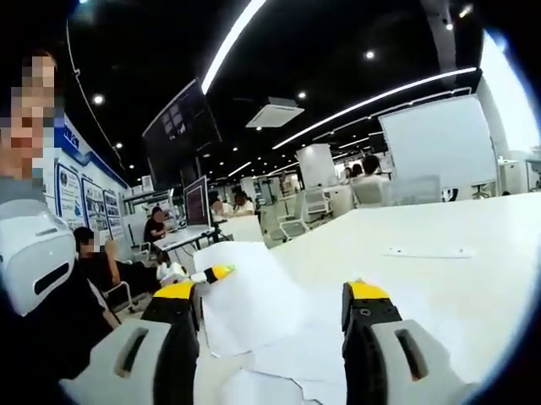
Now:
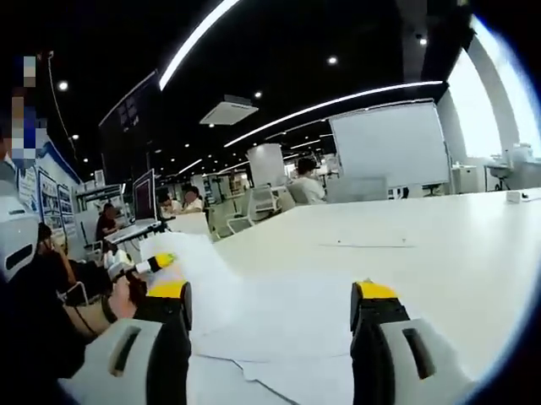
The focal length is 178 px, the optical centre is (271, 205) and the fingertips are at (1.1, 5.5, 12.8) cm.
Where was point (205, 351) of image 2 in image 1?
[263, 366]
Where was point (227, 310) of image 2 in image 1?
[289, 321]
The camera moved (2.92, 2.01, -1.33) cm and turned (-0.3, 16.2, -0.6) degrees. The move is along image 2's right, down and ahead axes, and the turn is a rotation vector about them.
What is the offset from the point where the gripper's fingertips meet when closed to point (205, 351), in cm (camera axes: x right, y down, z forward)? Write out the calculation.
In image 1: (263, 366)
Lens distortion: too large to triangulate
Depth by eye ≈ 17.8 cm
Right of the camera ≈ -9.4 cm
Down from the camera ≈ 21.1 cm
From the fingertips = (right, down, depth) - fingertips = (-9.4, 21.1, 17.8) - (1.1, 5.5, 12.8) = (-10.5, 15.6, 5.0) cm
If I closed now, would that point be between the fingertips? no
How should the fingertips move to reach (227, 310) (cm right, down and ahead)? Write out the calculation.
In image 1: (289, 321)
Lens distortion: too large to triangulate
Depth by eye ≈ 28.0 cm
Right of the camera ≈ -7.9 cm
Down from the camera ≈ 19.3 cm
From the fingertips = (right, down, depth) - fingertips = (-7.9, 19.3, 28.0) - (1.1, 5.5, 12.8) = (-9.0, 13.8, 15.2) cm
If I closed now, would that point be between the fingertips? no
